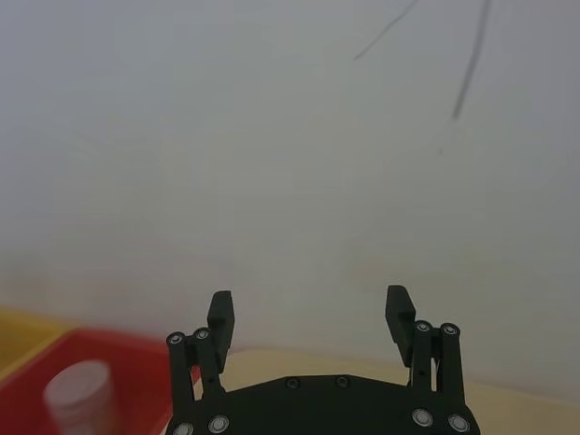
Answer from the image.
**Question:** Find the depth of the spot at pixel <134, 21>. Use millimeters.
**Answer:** Approximately 295 millimeters.

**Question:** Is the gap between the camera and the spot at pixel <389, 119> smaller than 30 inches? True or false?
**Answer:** True

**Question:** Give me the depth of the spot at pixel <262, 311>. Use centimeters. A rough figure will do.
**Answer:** The depth is 38 centimeters.

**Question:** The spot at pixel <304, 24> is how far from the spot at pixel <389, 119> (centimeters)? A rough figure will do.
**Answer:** That's roughly 9 centimeters.

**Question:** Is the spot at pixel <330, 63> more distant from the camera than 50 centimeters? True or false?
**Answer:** False

